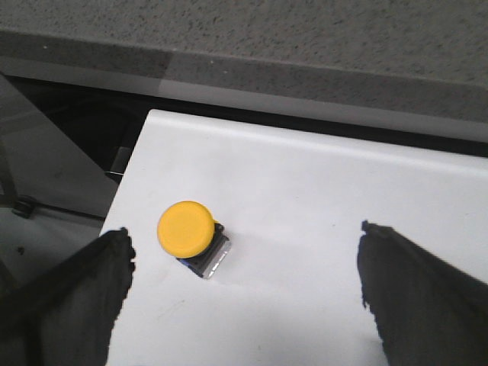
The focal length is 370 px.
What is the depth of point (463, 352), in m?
0.068
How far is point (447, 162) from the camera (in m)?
0.324
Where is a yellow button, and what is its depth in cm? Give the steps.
Position in the image: (187, 224)
Edge pixels: (174, 256), (197, 202)
Size in the image = √((197 − 174)² + (256 − 202)²) = 59 px
True size ≈ 3.7 cm
Depth = focal length × true size ÷ size in the image = 370 × 3.7 ÷ 59 = 23.2 cm
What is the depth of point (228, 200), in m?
0.330
